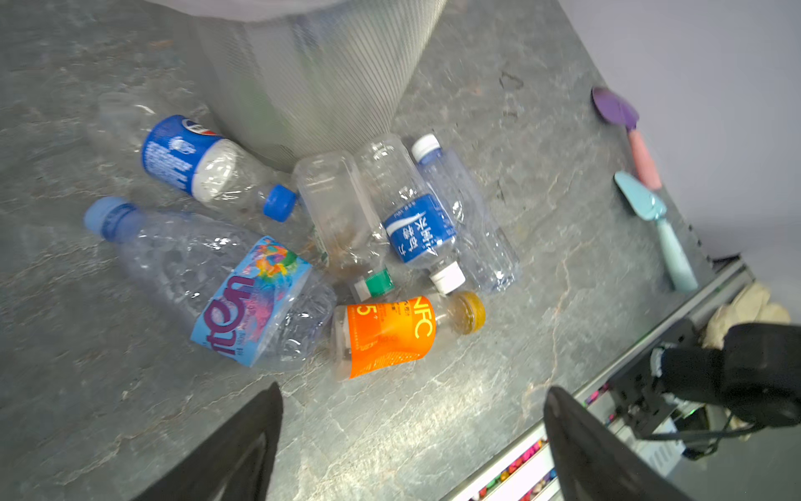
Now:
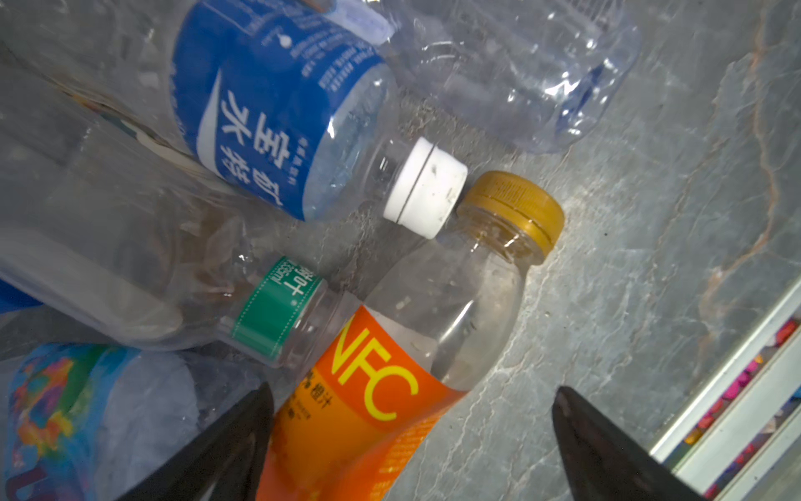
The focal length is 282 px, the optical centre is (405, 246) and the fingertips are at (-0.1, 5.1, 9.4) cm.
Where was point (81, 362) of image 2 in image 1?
[291, 253]
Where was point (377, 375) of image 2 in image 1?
[424, 320]
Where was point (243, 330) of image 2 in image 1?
[365, 283]
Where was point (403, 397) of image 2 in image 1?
[424, 333]
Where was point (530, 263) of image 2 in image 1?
[463, 332]
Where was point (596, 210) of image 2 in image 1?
[495, 331]
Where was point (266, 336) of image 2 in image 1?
[372, 291]
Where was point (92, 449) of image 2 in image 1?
[293, 285]
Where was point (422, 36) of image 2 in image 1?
[462, 234]
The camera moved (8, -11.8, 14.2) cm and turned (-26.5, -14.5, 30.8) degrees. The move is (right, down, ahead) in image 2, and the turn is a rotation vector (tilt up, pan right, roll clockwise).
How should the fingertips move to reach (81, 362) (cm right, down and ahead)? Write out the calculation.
Match in image 1: (291, 253)
Lens distortion: small
Corrected for the turn = (291, 253) rotated by (26.5, 14.5, -30.8) degrees = (346, 165)
Parallax in x = 346 - 81 = 265 px
Pixels from centre = 346 - 405 = -59 px
Depth = (focal length * move right - pixels from centre * move ahead) / parallax = (282 * 8 - (-59) * 14.2) / 265 = (2256 - (-837.8)) / 265 = 3093.8 / 265 = 11.7 cm
Right of the camera ≈ -13.5 cm
Down from the camera ≈ 4.5 cm
Offset = (right, down, depth) - fingertips = (-13.5, 4.5, 11.7) - (-0.1, 5.1, 9.4) = (-13.4, -0.6, 2.3) cm
Between the fingers? no
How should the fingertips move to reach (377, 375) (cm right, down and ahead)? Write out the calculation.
Match in image 1: (424, 320)
Lens distortion: small
Corrected for the turn = (424, 320) rotated by (26.5, 14.5, -30.8) degrees = (498, 151)
Parallax in y = 151 - 375 = -224 px
Pixels from centre = 151 - 246 = -95 px
Depth = (focal length * move down - pixels from centre * move ahead) / parallax = (282 * (-11.8) - (-95) * 14.2) / (-224) = (-3327.6 - (-1349)) / (-224) = -1978.6 / (-224) = 8.8 cm
Right of the camera ≈ -0.9 cm
Down from the camera ≈ 3.8 cm
Offset = (right, down, depth) - fingertips = (-0.9, 3.8, 8.8) - (-0.1, 5.1, 9.4) = (-0.8, -1.3, -0.6) cm
Between the fingers? maybe
